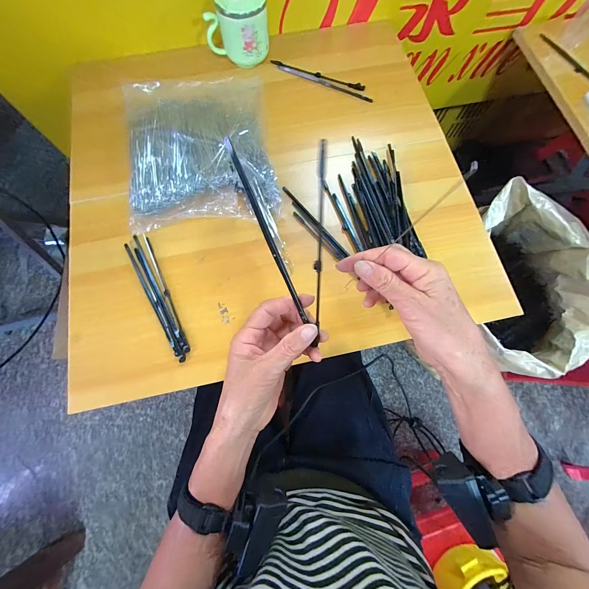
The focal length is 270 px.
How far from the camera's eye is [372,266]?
0.240 meters

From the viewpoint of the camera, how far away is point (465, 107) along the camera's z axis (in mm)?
858

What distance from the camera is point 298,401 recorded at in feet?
1.469

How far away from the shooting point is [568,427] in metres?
0.808

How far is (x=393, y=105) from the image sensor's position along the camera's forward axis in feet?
1.454

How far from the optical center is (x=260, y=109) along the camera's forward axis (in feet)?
1.435

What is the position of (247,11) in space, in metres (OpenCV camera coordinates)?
(-0.073, -0.435, 0.410)

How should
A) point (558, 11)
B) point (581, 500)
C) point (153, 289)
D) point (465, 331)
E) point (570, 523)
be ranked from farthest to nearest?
1. point (581, 500)
2. point (558, 11)
3. point (153, 289)
4. point (570, 523)
5. point (465, 331)

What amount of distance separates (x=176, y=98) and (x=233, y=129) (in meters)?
0.097

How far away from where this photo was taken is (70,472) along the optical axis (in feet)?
2.454

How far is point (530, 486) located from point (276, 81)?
0.621 m

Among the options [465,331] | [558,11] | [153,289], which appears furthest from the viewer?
[558,11]

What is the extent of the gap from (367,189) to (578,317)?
0.486 metres

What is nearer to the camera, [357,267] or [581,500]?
[357,267]

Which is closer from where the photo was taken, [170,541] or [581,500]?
[170,541]

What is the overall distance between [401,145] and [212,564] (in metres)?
0.566

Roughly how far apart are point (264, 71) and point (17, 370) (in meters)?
1.081

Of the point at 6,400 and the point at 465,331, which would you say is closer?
the point at 465,331

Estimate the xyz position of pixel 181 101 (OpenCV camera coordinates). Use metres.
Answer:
(-0.173, -0.295, 0.409)

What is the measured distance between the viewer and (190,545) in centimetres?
24.3

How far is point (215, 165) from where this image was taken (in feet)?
1.252

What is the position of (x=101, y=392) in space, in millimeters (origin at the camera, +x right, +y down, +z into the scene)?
(-241, 123, 334)

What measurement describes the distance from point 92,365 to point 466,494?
42.4cm
